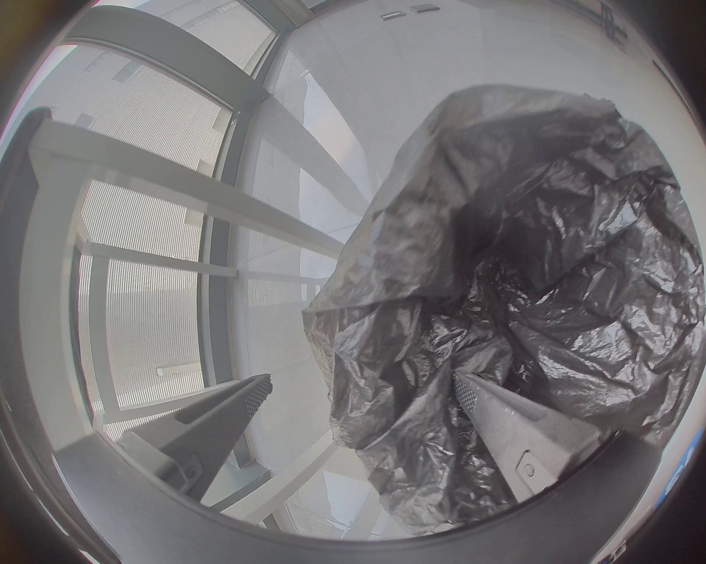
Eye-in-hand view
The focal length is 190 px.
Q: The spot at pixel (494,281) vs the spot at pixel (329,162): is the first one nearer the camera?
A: yep
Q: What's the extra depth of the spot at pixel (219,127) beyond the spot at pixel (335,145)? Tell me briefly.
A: Something like 16.8 cm.
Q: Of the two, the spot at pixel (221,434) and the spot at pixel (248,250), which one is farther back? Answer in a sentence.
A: The spot at pixel (248,250) is the farther one.
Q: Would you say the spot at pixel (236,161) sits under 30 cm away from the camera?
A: nope
